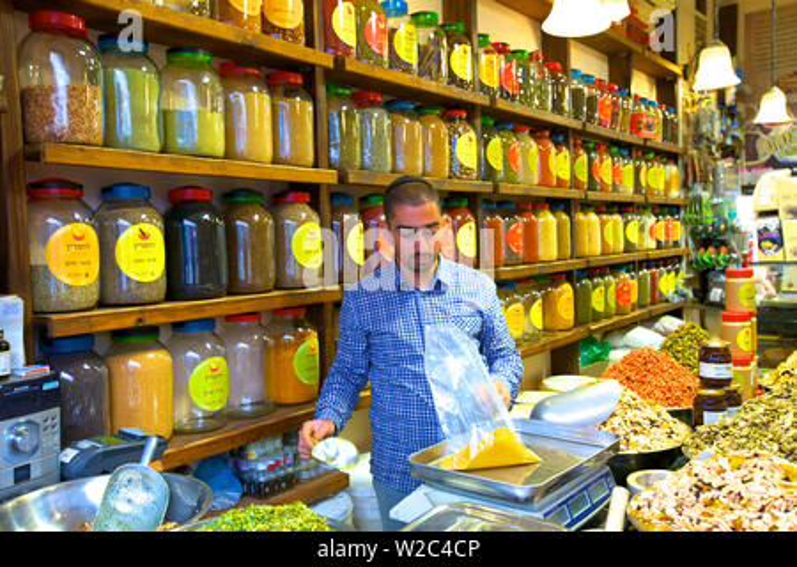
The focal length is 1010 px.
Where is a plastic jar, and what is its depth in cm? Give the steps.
Position in the image: (62, 248)
Edges: (55, 179), (68, 310)
Span in the image = sqrt((68 - 55)^2 + (310 - 179)^2) = 132 px
Real span ≈ 30.1 cm
Depth = focal length * real span / span in the image = 1010 * 30.1 / 132 = 230.3 cm
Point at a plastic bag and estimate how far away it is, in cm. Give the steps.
Position in the image: (470, 404)
Edges: (434, 325), (496, 465)
Span in the image = sqrt((496 - 434)^2 + (465 - 325)^2) = 153 px
Real span ≈ 31.4 cm
Depth = focal length * real span / span in the image = 1010 * 31.4 / 153 = 207.3 cm
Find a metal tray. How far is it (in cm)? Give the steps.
Position in the image: (523, 477)
Edges: (415, 475), (619, 447)
Span in the image = sqrt((619 - 415)^2 + (475 - 447)^2) = 206 px
Real span ≈ 39.6 cm
Depth = focal length * real span / span in the image = 1010 * 39.6 / 206 = 194.2 cm
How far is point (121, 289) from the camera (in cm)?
242.1
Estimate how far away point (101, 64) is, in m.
2.415
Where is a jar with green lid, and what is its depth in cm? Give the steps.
Position in the image: (130, 96)
Edges: (116, 34), (139, 149)
Span in the image = sqrt((139 - 116)^2 + (149 - 34)^2) = 117 px
Real span ≈ 28.3 cm
Depth = focal length * real span / span in the image = 1010 * 28.3 / 117 = 244.3 cm
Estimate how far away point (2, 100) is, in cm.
219.8
